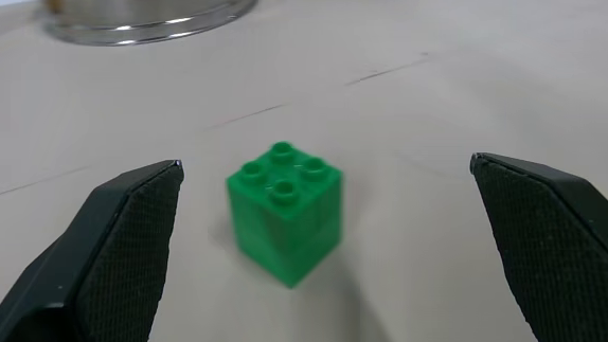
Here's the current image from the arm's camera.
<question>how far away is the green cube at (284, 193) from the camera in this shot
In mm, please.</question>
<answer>Approx. 142 mm.</answer>
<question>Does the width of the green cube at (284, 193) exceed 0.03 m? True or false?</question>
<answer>True.</answer>
